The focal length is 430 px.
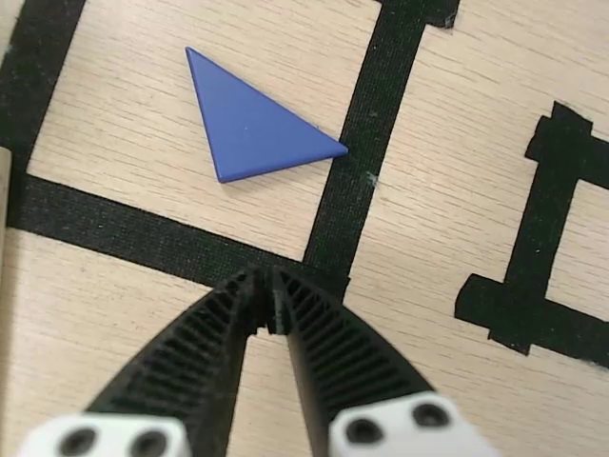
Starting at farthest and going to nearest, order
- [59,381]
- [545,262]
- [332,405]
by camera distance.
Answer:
[545,262] → [59,381] → [332,405]

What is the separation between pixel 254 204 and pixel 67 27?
8.9cm

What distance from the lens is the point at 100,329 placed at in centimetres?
15.1

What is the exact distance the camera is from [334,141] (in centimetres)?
15.4

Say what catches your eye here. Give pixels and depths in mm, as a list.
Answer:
- black tape (366,144): 164 mm
- dark blue triangle (251,128): 150 mm

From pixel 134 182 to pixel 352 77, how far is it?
89 mm

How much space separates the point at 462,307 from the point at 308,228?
0.222ft

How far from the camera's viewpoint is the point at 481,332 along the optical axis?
169 millimetres

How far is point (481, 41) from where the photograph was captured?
171 millimetres

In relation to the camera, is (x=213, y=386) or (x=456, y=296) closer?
(x=213, y=386)

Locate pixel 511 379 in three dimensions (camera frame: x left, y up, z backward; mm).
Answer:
(-83, -61, -170)

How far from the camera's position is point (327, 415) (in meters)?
0.08

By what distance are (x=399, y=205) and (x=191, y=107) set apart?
85 millimetres

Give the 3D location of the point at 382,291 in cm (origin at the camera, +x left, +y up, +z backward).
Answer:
(-3.1, -2.6, -16.4)

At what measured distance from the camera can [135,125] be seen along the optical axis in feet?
0.50

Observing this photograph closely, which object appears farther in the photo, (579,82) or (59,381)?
(579,82)

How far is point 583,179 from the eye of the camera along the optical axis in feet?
0.58

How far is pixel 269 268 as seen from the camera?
0.14 metres
